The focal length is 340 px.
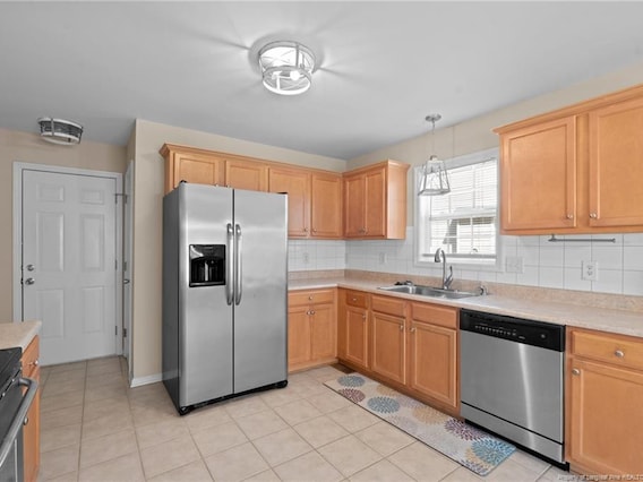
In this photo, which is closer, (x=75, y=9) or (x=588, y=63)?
(x=75, y=9)

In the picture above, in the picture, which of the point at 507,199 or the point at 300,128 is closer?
the point at 507,199

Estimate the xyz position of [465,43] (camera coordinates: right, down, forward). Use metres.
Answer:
(0.83, -1.14, 1.97)

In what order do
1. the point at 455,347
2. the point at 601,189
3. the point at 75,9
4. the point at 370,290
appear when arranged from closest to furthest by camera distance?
the point at 75,9
the point at 601,189
the point at 455,347
the point at 370,290

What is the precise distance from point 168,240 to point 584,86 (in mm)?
3450

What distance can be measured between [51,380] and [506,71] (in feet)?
15.4

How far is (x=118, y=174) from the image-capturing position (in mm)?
3963

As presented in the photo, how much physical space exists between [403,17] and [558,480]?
8.75ft

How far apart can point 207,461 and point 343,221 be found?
2889 millimetres

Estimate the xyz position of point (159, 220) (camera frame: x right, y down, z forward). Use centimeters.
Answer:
(-159, -21, 330)

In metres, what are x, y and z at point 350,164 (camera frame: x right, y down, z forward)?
(0.39, -1.05, 4.67)

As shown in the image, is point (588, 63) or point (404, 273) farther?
point (404, 273)

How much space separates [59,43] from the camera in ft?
6.36

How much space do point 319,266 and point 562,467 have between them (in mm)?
3006

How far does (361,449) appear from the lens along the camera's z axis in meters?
2.20

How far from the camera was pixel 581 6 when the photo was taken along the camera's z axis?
1673 mm

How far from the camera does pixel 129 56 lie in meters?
2.08

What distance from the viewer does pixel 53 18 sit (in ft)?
5.69

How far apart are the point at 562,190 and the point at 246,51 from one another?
2.22m

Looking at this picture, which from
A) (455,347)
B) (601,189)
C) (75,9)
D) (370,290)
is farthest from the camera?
(370,290)

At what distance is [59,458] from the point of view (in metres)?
2.07

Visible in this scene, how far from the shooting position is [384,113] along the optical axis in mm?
3045

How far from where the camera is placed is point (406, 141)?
3793mm
